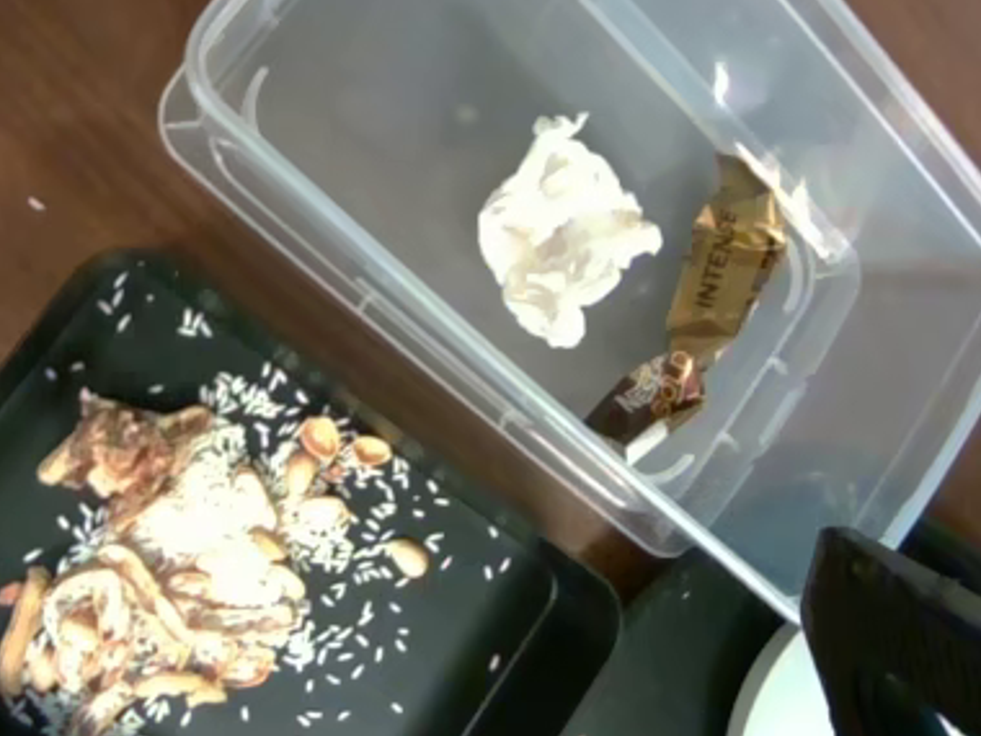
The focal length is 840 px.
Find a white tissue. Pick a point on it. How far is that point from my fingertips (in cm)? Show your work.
Where the fingertips would meet: pixel (396, 577), depth ≈ 9.5 cm
White tissue: pixel (566, 231), depth ≈ 34.7 cm
Forward = object depth - fingertip depth = 34.7 - 9.5 = 25.2 cm
Right of the fingertips ≈ 6.8 cm
Down from the fingertips ≈ -5.4 cm
Straight-line distance = √(forward² + right² + down²) = √(25.2² + 6.8² + (-5.4)²) = 26.7 cm
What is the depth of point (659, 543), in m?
0.404
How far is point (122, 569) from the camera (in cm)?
32.4
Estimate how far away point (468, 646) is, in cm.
38.0
